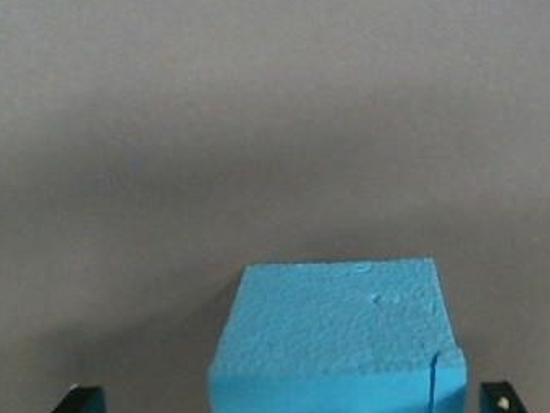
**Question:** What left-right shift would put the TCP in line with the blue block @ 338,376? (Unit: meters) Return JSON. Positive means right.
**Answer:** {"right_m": 0.011}

